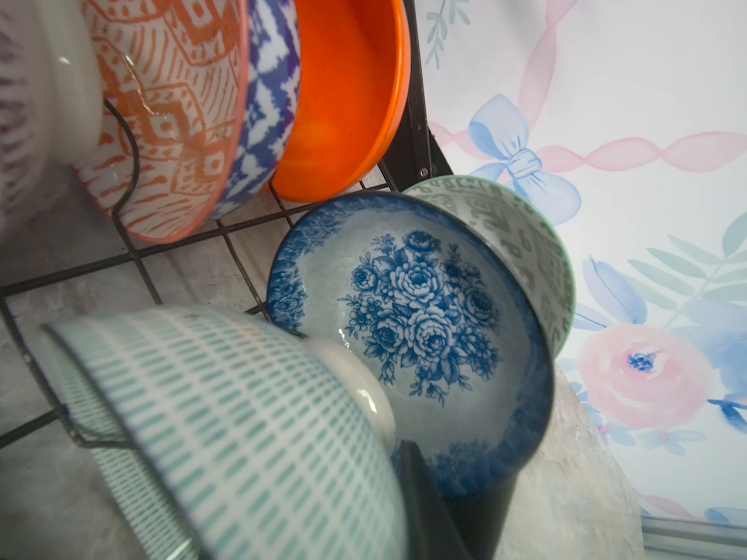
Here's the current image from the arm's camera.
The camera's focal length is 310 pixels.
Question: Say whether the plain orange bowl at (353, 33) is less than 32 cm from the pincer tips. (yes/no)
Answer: Yes.

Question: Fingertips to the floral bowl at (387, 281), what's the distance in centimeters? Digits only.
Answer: 8.6

